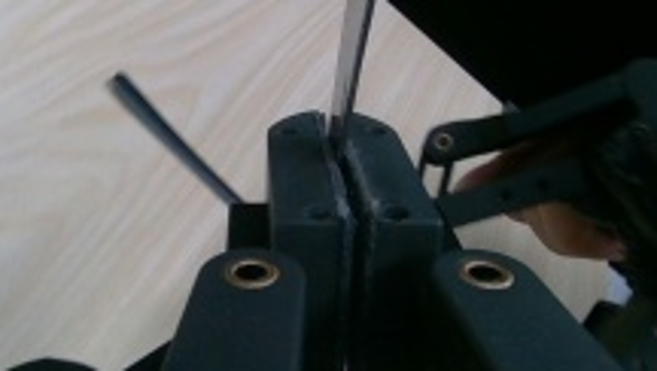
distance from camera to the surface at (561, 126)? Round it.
That's 19 centimeters.
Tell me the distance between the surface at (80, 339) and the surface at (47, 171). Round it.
The distance is about 6 centimeters.
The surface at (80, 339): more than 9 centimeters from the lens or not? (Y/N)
Y.
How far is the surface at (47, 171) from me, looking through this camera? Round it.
The camera is 21 centimeters from the surface at (47, 171).
